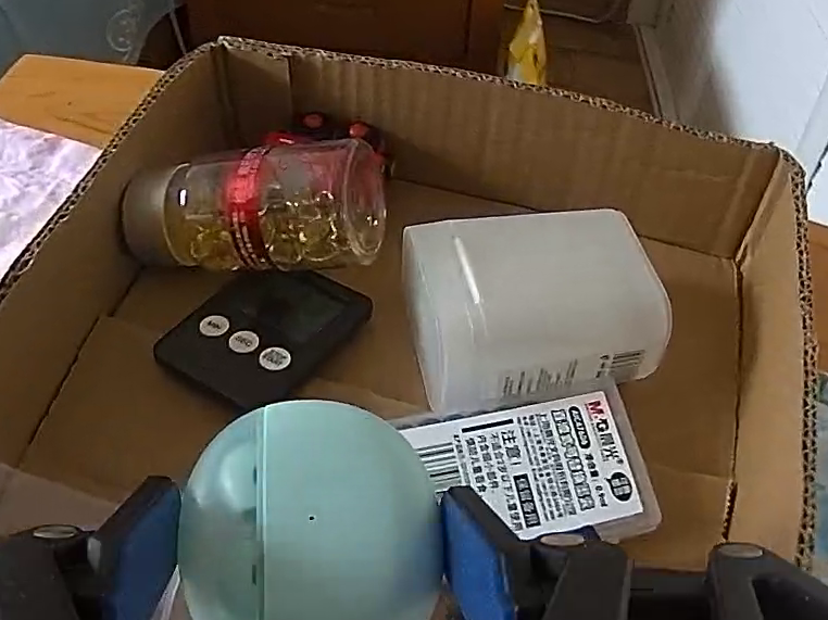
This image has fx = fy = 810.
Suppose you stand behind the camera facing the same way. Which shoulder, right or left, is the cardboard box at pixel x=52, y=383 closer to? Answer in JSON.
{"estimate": "left"}
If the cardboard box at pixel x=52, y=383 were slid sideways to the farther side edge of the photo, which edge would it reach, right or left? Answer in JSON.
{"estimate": "right"}
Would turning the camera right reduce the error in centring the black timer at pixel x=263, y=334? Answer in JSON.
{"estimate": "no"}
